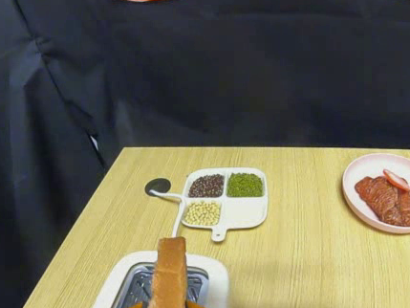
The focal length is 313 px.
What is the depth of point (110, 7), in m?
0.691
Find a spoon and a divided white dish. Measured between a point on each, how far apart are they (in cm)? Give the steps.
Spoon: at (166, 192), depth ≈ 61.3 cm
Divided white dish: at (249, 212), depth ≈ 50.8 cm
Offset in the image plane ≈ 14.3 cm
Depth offset = 61.3 - 50.8 = 10.5 cm
Distance = √(offset in the image plane² + depth offset²) = √(14.3² + 10.5²) = 17.7 cm
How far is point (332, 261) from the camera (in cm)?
40.9
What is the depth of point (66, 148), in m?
0.950
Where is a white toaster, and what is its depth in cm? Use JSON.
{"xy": [215, 275], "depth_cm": 26.3}
